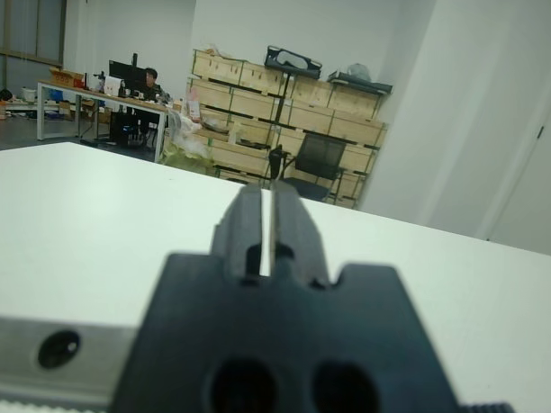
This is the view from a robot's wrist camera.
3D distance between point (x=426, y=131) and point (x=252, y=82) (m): 1.76
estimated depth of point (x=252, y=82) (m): 2.85
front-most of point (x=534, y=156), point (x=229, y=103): point (x=534, y=156)
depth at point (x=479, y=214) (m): 2.28
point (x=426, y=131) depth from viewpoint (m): 2.34
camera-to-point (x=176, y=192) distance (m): 0.52
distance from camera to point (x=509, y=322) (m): 0.35
